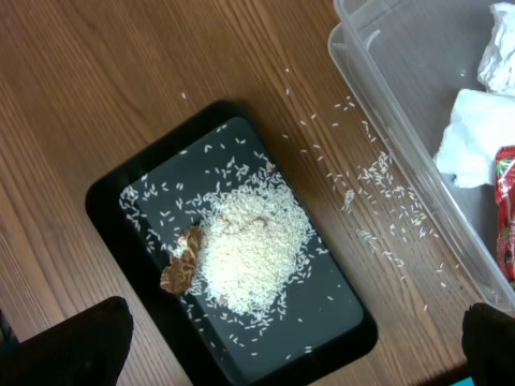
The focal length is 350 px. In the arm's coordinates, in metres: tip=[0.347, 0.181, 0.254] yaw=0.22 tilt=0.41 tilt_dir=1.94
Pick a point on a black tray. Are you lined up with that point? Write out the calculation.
Black tray: at (335, 328)
Spot straight below the gripper: (316, 214)
Offset right in the image ≈ 0.020 m
Offset up in the image ≈ -0.119 m
Image right, in the arm's axes = (cos(yaw), sin(yaw)) = (cos(0.22), sin(0.22)) = (0.976, 0.218)
Image up, in the arm's axes = (-sin(yaw), cos(yaw)) = (-0.218, 0.976)
Move = offset right * image right + offset up * image up = 0.020 * (0.976, 0.218) + (-0.119) * (-0.218, 0.976) = (0.045, -0.112) m
Goal = tip + move = (0.347, 0.181) + (0.045, -0.112) = (0.392, 0.069) m
Length of the move = sqrt(0.045^2 + (-0.112)^2) = 0.121 m
Lined up (within 0.02 m)? 0.121 >= 0.02, so no
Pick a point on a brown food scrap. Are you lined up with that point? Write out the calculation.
Brown food scrap: at (180, 271)
Spot straight below the gripper: (316, 214)
Offset right in the image ≈ -0.134 m
Offset up in the image ≈ -0.058 m
Image right, in the arm's axes = (cos(yaw), sin(yaw)) = (cos(0.22), sin(0.22)) = (0.976, 0.218)
Image up, in the arm's axes = (-sin(yaw), cos(yaw)) = (-0.218, 0.976)
Move = offset right * image right + offset up * image up = -0.134 * (0.976, 0.218) + (-0.058) * (-0.218, 0.976) = (-0.118, -0.086) m
Goal = tip + move = (0.347, 0.181) + (-0.118, -0.086) = (0.229, 0.095) m
Length of the move = sqrt((-0.118)^2 + (-0.086)^2) = 0.146 m
Lined up (within 0.02 m)? 0.146 >= 0.02, so no
